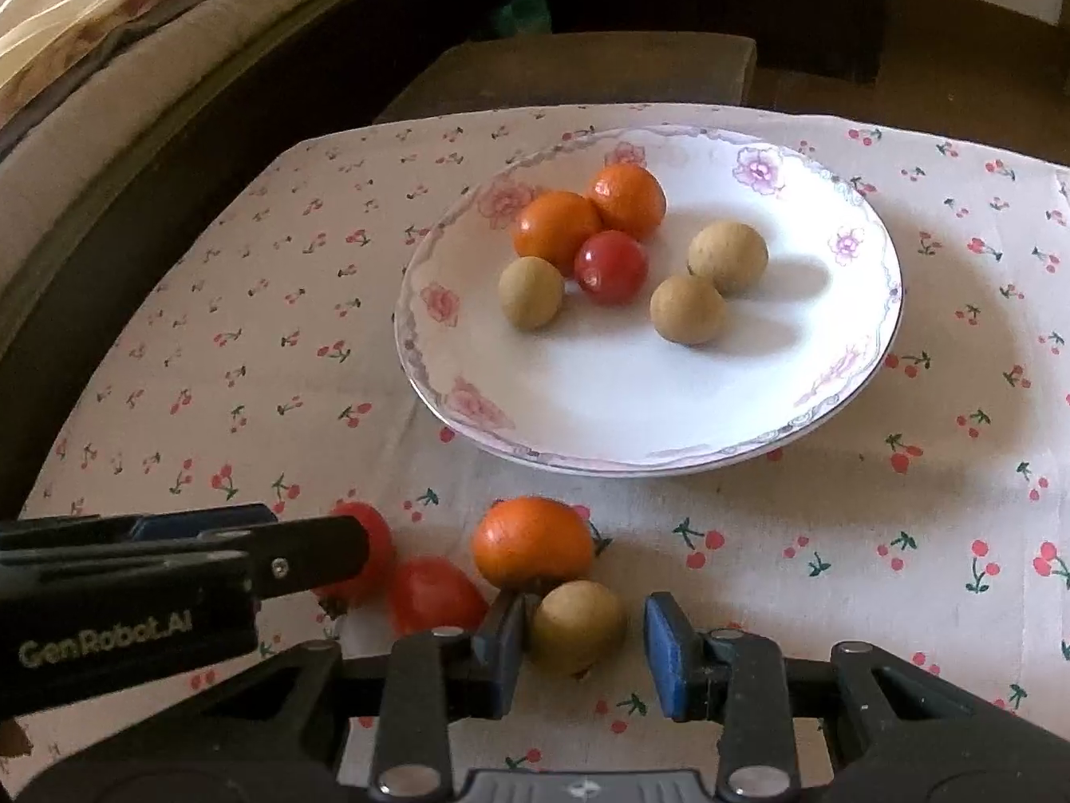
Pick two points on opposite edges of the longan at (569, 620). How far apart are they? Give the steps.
Real size ~ 2.1 cm
Opposite edges: (551, 591), (598, 663)
Apparent size = sqrt((598 - 551)**2 + (663 - 591)**2) = 86 px
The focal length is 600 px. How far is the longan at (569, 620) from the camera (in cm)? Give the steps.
Distance from the camera = focal length * real size / apparent size = 600 * 2.1 / 86 = 14.7 cm
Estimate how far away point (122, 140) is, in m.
0.280
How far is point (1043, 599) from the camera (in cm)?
14.8
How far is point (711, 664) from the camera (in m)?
0.099
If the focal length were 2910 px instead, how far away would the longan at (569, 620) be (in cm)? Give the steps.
Distance from the camera = focal length * real size / apparent size = 2910 * 2.1 / 86 = 71.1 cm
